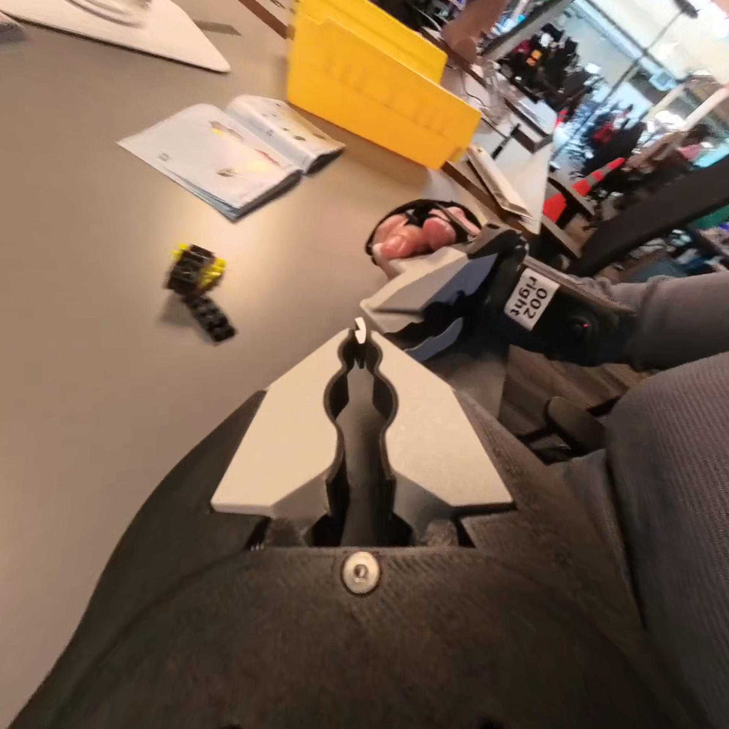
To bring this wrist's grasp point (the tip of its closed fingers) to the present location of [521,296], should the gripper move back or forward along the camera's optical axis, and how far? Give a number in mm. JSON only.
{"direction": "forward", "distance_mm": 88}

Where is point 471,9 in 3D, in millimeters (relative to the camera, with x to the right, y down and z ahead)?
(455, -1505, 1298)

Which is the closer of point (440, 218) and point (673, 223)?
point (440, 218)

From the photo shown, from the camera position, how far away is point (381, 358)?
0.116 m

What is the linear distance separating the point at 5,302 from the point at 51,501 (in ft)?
0.356

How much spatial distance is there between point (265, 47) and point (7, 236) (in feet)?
1.804

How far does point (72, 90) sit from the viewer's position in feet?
0.835

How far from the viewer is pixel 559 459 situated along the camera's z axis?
0.401 m

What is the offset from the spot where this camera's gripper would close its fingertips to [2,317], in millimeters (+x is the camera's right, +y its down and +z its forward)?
(-183, -8, 2)

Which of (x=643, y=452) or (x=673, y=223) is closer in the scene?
(x=643, y=452)

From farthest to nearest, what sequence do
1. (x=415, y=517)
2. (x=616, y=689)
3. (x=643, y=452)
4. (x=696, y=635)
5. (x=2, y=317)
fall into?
(x=643, y=452)
(x=696, y=635)
(x=2, y=317)
(x=415, y=517)
(x=616, y=689)

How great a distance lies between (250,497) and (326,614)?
29mm

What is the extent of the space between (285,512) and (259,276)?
8.62 inches

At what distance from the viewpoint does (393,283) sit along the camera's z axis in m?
0.146

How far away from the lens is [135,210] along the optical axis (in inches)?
8.80

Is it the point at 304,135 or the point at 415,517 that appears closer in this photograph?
the point at 415,517

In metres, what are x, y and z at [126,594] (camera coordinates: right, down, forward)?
(-0.040, 0.038, 0.051)

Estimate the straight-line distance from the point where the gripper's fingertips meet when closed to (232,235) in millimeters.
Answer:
176

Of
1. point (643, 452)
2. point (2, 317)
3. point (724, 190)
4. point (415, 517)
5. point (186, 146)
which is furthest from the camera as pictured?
point (724, 190)

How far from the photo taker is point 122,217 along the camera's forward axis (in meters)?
0.216

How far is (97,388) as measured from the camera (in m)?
0.158

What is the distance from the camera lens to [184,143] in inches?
10.83

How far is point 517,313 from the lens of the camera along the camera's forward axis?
0.805ft

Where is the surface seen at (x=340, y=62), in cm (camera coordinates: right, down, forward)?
(-3.1, -38.8, 39.3)

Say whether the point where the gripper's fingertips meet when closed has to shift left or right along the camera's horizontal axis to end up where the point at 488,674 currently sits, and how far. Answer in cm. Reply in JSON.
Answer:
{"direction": "right", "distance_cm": 1.6}

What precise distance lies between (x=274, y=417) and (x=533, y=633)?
69 millimetres

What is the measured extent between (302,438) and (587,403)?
206.9cm
